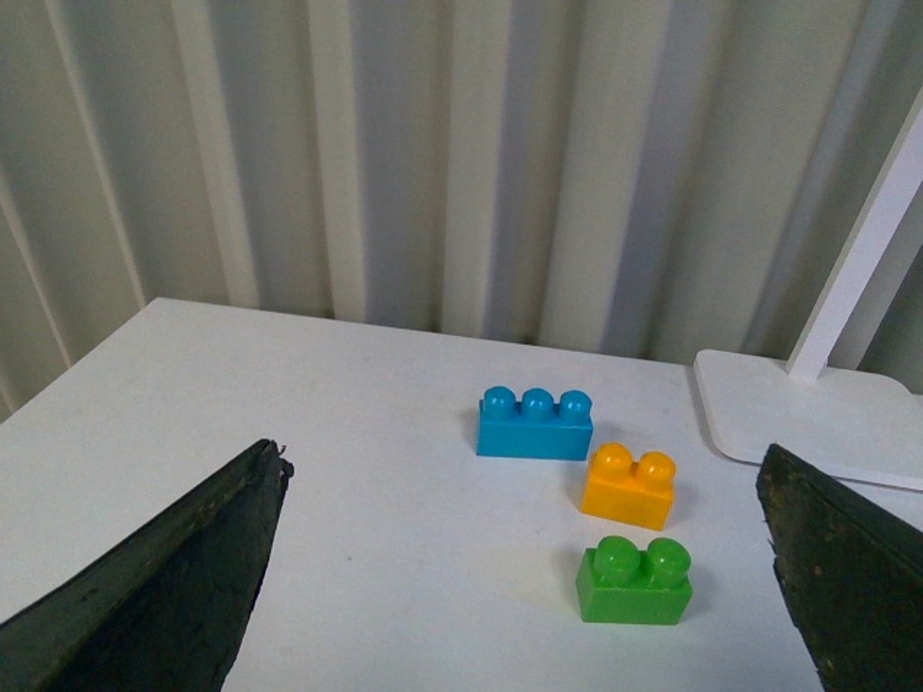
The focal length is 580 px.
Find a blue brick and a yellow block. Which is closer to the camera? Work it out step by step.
Blue brick: at (530, 428), depth: about 49.0 cm
Yellow block: at (626, 490), depth: about 43.4 cm
Depths: 43.4 < 49.0
Answer: yellow block
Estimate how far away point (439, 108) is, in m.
0.622
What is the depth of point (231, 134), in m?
0.633
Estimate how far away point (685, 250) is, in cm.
66.2
